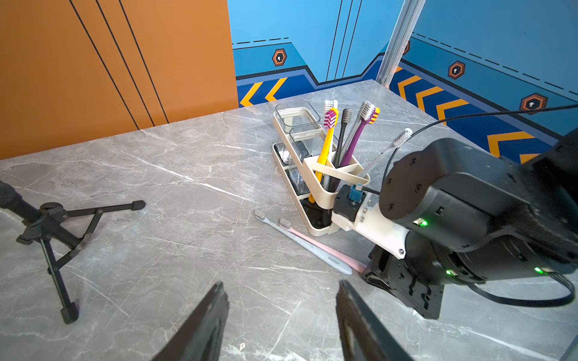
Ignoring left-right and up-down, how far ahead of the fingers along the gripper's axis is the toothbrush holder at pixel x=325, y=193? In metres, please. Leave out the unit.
0.183
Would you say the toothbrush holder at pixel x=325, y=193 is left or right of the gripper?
right
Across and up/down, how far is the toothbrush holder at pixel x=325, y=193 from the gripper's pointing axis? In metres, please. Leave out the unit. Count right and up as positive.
(0.060, -0.061)
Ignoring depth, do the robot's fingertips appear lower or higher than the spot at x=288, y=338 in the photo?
higher
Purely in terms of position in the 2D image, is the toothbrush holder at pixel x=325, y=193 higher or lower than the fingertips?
higher
